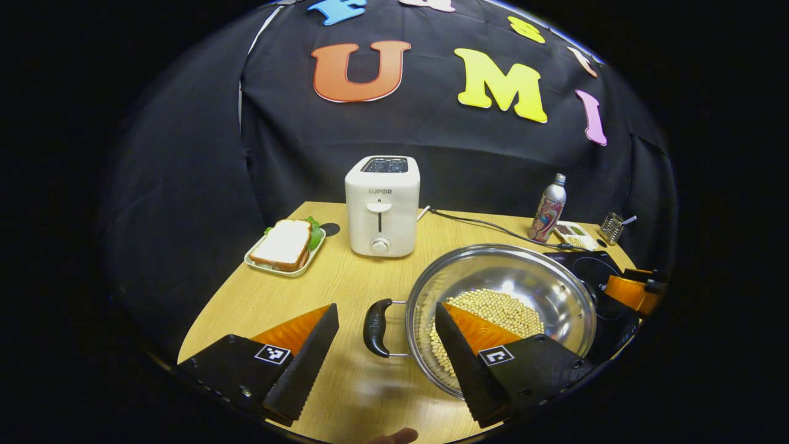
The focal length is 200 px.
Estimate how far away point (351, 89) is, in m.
0.426
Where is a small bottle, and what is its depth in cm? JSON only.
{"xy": [555, 195], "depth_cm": 31.9}
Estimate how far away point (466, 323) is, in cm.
11.0
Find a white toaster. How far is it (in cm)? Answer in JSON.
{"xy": [382, 179], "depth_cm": 28.3}
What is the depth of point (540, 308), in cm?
21.6
